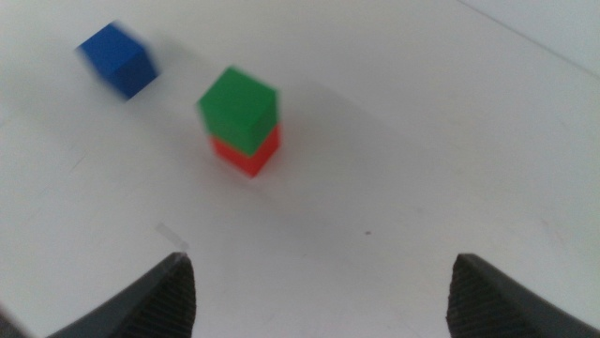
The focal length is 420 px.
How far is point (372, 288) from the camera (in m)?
0.401
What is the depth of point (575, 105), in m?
0.497
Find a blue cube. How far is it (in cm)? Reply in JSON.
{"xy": [117, 59], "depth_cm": 43.1}
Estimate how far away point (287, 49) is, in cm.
51.4
